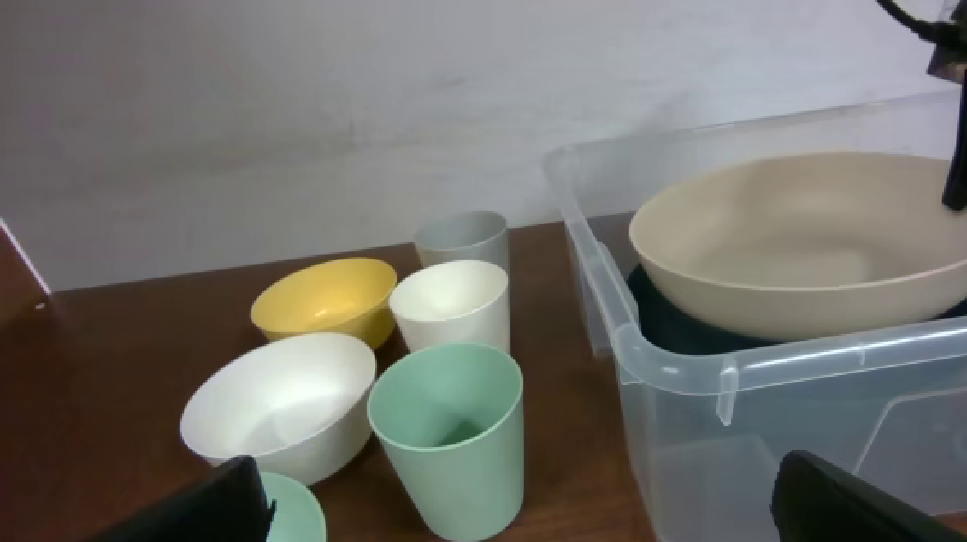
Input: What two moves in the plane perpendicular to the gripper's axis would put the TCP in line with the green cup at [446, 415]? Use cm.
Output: 4.5 cm left and 12.0 cm down
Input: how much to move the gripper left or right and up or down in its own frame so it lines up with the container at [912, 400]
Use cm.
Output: 13.9 cm right and 4.5 cm down
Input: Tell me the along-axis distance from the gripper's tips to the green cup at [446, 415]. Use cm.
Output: approximately 16.7 cm
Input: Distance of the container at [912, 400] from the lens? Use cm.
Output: approximately 18.9 cm
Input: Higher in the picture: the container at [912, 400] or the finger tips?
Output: the container at [912, 400]
